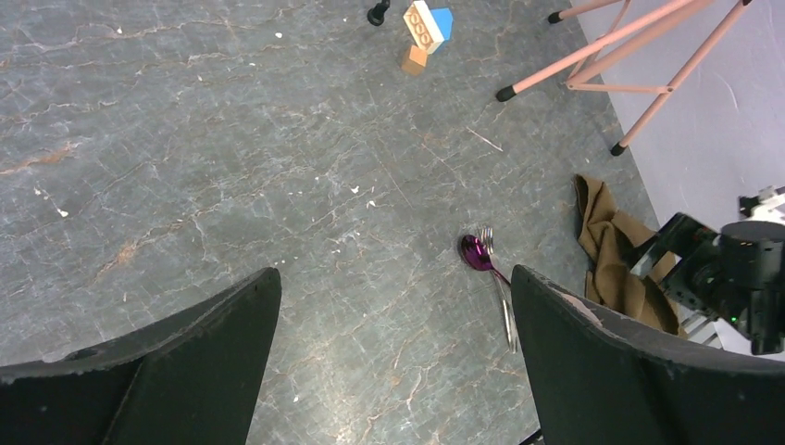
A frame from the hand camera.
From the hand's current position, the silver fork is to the right.
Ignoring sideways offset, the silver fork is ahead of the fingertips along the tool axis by 9.9 in.
